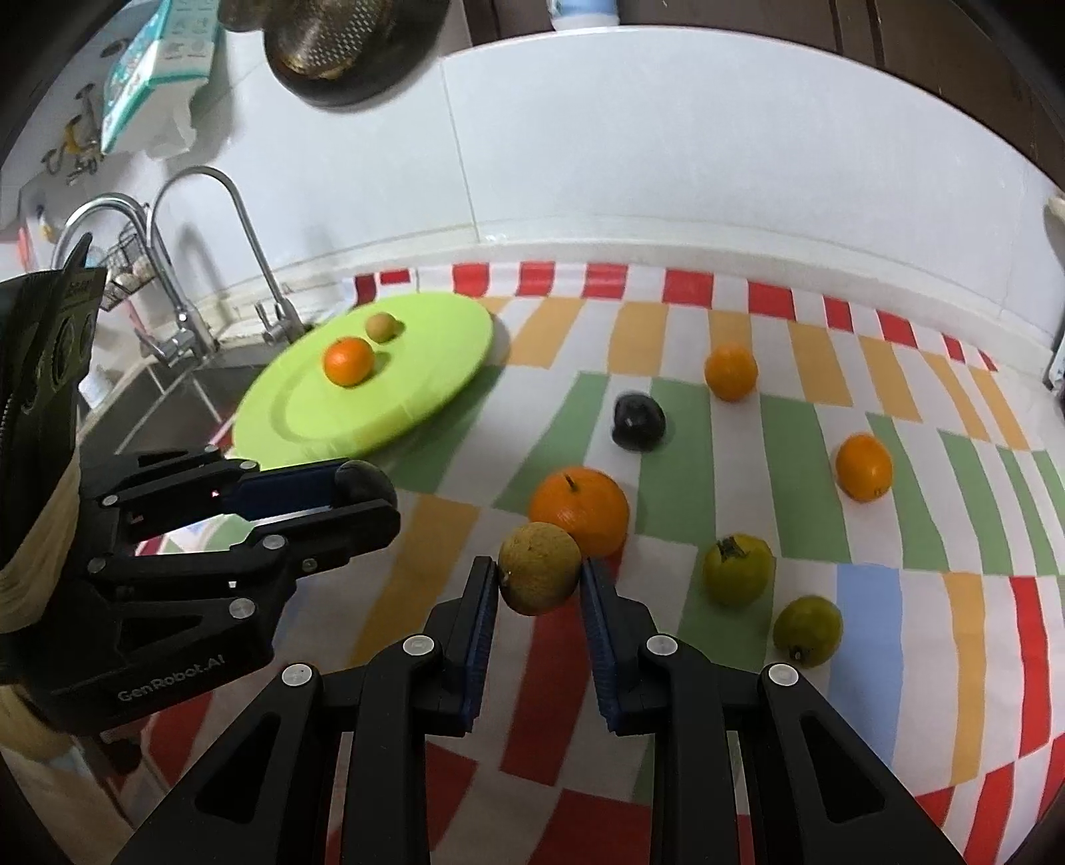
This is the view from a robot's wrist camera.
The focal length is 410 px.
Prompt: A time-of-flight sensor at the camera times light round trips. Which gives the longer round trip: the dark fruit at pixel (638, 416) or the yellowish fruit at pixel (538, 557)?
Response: the dark fruit

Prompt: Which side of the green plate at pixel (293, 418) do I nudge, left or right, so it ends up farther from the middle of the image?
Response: right

